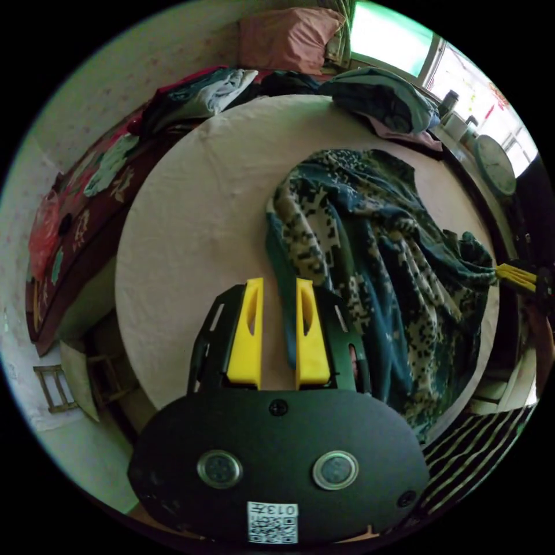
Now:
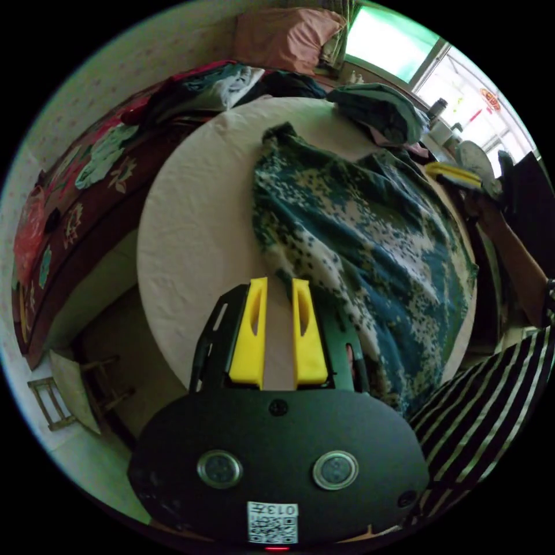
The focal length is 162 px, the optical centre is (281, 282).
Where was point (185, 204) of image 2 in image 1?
[157, 216]
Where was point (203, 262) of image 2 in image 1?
[162, 276]
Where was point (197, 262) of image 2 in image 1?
[158, 276]
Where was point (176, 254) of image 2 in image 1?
[143, 267]
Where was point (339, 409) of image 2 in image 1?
on the gripper
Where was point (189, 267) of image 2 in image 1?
[151, 281]
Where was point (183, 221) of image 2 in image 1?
[153, 234]
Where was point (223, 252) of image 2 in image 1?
[180, 268]
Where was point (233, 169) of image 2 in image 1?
[205, 176]
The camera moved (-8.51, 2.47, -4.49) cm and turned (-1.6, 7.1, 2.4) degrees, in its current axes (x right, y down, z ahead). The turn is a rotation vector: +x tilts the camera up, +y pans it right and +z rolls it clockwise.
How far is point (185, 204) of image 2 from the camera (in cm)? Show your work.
In image 1: (157, 216)
Lens distortion: too large to triangulate
Estimated depth ~ 24.1 cm
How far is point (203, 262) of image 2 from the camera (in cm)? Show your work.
In image 1: (162, 276)
Lens distortion: too large to triangulate
Estimated depth ~ 22.7 cm
